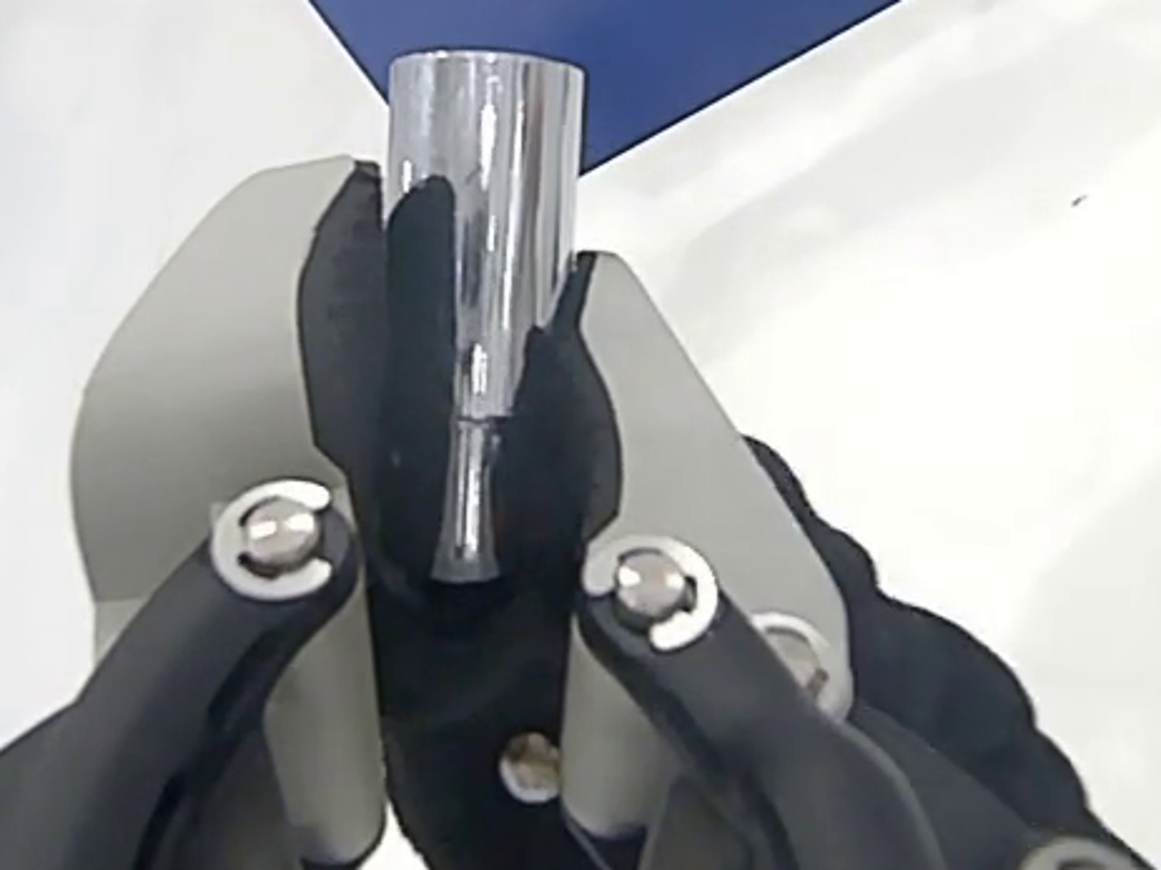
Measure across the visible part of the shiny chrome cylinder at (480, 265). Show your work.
Physical span ≈ 5.1 cm
Edge pixels: (470, 581), (487, 54)
Span in the image = sqrt((487 - 470)^2 + (581 - 54)^2) = 527 px
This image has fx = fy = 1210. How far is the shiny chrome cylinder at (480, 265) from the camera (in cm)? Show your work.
Depth = focal length * physical span / span in the image = 1210 * 5.1 / 527 = 11.7 cm
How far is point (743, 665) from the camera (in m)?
0.09
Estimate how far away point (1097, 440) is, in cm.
43.6
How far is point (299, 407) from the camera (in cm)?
9.9
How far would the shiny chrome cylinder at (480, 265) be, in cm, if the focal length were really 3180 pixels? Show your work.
Depth = focal length * physical span / span in the image = 3180 * 5.1 / 527 = 30.8 cm
